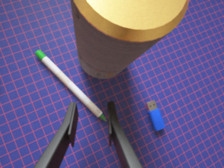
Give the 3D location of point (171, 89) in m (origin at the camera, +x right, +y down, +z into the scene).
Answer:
(0.084, 0.007, 0.201)

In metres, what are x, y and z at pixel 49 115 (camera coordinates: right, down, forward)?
(-0.077, 0.040, 0.162)

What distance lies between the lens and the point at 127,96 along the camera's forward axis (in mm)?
186

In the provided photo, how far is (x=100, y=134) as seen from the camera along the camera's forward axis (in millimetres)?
172

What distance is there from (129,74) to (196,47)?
118mm

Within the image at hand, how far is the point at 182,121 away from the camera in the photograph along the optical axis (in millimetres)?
198

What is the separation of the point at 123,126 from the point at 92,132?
41 mm

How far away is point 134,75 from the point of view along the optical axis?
192mm

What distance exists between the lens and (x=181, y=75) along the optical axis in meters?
0.207

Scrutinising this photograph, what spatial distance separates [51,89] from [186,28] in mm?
221

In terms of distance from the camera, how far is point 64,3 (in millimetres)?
184

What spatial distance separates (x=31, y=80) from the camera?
0.534 feet

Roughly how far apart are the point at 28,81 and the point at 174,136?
0.206m

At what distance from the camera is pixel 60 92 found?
168 millimetres

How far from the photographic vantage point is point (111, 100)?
0.592 ft

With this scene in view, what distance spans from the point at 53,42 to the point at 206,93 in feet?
0.758

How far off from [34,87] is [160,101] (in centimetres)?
17.0

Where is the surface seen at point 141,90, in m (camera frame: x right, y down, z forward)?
(0.041, 0.010, 0.191)
